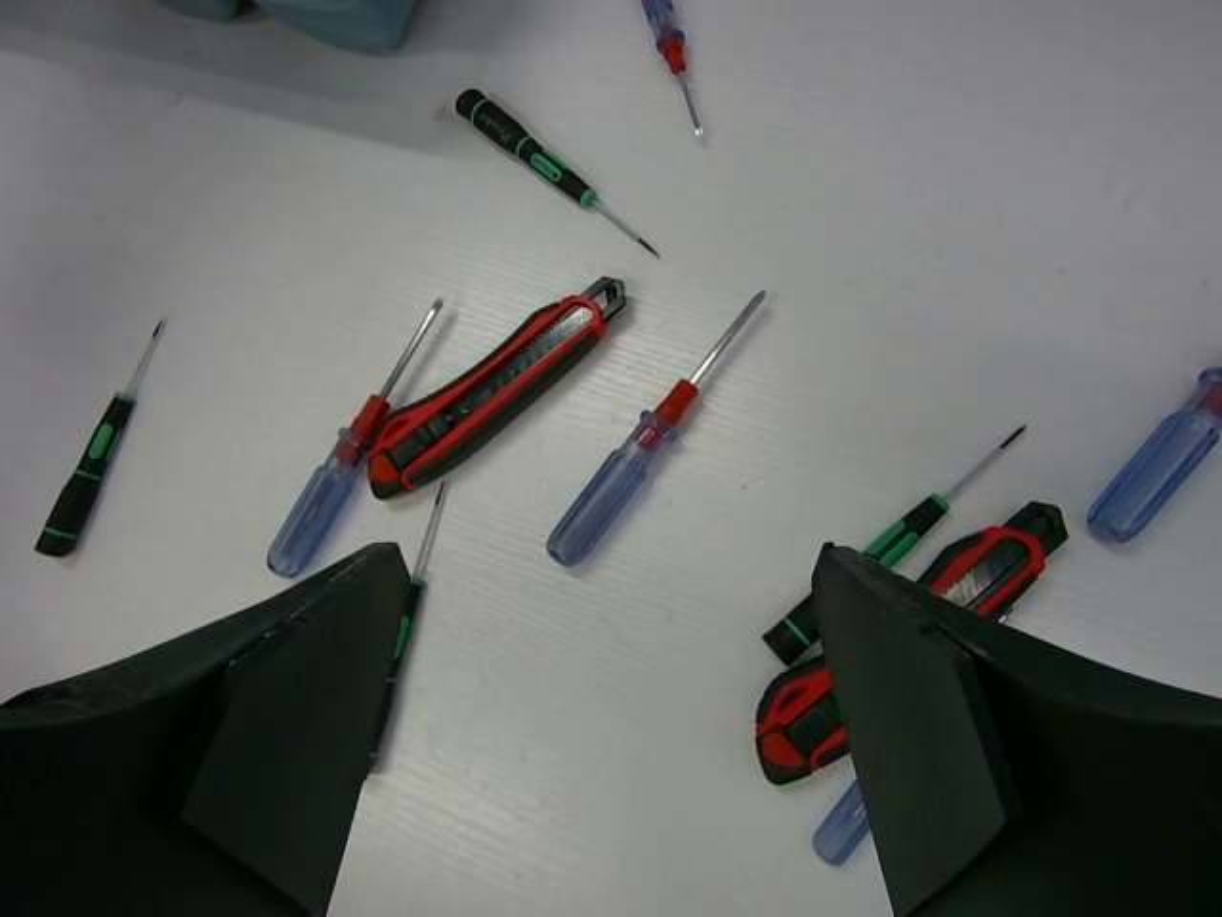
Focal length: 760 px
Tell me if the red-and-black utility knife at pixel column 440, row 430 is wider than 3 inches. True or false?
False
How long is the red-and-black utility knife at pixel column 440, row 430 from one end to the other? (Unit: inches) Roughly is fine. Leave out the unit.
6
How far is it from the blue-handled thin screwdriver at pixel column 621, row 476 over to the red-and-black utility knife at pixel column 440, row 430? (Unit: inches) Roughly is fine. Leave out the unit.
4
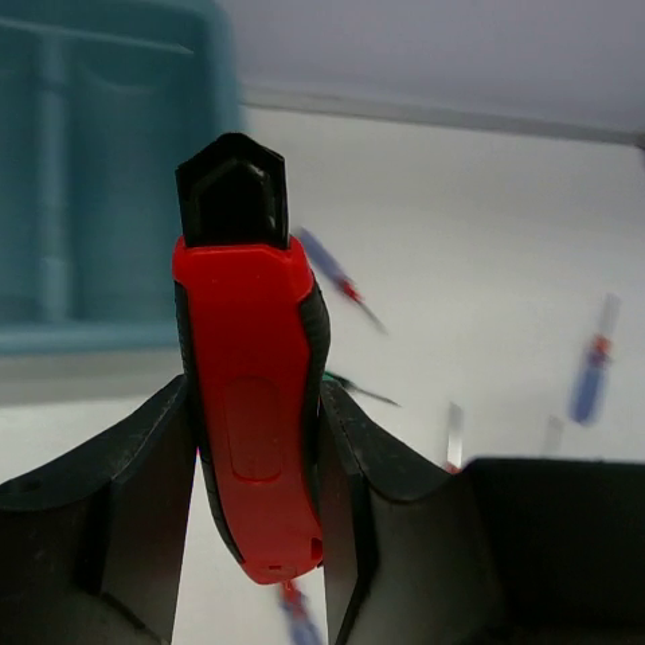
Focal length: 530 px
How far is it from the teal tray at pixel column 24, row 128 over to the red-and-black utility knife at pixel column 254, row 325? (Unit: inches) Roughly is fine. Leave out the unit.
16
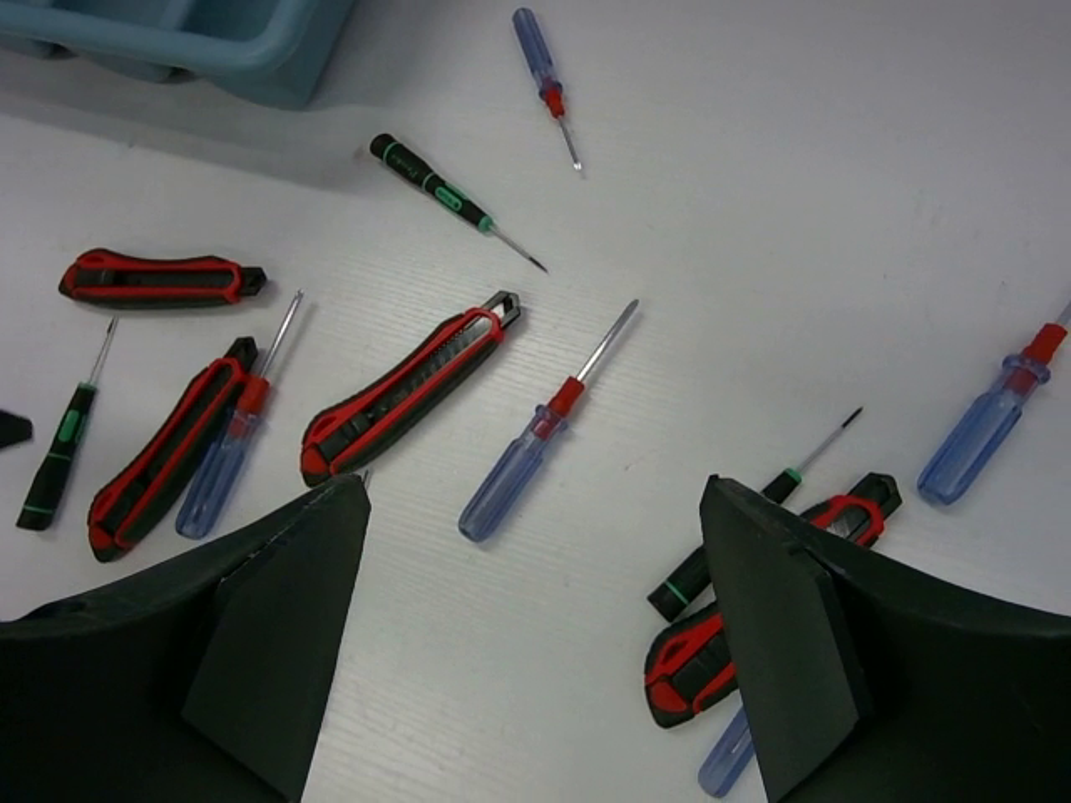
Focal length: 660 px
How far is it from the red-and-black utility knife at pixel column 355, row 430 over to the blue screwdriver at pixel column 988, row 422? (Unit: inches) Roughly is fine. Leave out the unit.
13
